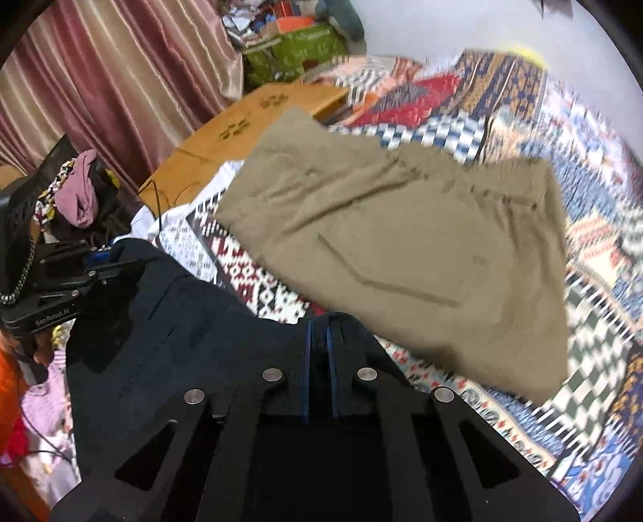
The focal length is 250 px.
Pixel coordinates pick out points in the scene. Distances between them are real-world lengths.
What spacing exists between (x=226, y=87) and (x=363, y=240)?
4.926ft

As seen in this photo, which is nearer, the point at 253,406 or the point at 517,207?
the point at 253,406

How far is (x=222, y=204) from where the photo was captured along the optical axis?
238mm

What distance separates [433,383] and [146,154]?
1.521 meters

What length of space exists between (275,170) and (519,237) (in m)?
0.227

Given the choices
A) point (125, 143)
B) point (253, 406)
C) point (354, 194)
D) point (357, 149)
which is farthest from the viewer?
point (125, 143)

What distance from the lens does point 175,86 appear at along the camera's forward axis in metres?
0.952

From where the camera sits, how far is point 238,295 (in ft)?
0.675

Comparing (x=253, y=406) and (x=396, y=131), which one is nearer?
(x=253, y=406)

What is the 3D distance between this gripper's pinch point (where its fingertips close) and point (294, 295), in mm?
65

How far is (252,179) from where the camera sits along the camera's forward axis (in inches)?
9.52

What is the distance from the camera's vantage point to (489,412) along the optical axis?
0.090 metres

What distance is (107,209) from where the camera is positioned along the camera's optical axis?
2.723 feet

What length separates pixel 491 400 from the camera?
3.65 inches

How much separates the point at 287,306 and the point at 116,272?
0.154 m

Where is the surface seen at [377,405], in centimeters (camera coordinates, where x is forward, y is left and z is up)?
(6.2, -1.8, -4.0)

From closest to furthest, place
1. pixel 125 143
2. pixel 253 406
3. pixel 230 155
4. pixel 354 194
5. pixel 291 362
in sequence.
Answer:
pixel 253 406, pixel 291 362, pixel 354 194, pixel 230 155, pixel 125 143

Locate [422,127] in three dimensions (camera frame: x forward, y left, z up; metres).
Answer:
(0.251, -0.134, 0.172)

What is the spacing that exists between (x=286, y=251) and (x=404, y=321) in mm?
107

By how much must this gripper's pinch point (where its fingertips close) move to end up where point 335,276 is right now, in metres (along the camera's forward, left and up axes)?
(0.031, -0.013, 0.031)

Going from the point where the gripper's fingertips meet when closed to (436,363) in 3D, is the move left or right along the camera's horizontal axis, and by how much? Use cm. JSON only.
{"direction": "right", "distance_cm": 6.2}

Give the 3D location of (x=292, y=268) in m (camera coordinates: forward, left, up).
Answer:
(0.182, 0.016, -0.001)

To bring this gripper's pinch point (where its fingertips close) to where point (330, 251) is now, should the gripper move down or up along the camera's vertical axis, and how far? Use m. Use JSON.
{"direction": "up", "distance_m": 0.047}

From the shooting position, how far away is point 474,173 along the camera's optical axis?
0.548 feet

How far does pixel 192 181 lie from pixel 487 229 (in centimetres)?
48.7

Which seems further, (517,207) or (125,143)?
(125,143)

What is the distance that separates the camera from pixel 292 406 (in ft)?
0.213
